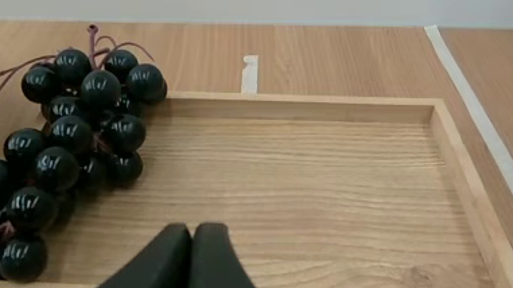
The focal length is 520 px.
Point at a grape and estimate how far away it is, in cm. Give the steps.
Position in the image: (63, 156)
Edges: (35, 159), (75, 179)
Span in pixels = √((75 - 35)² + (179 - 159)²) = 45 px
True span ≈ 2.0 cm
Depth = focal length × true span / span in pixels = 520 × 2.0 / 45 = 23.1 cm
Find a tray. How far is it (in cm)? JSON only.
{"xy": [358, 197], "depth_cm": 29.0}
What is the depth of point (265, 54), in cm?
43.3
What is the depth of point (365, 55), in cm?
43.4
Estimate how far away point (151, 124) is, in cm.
34.1
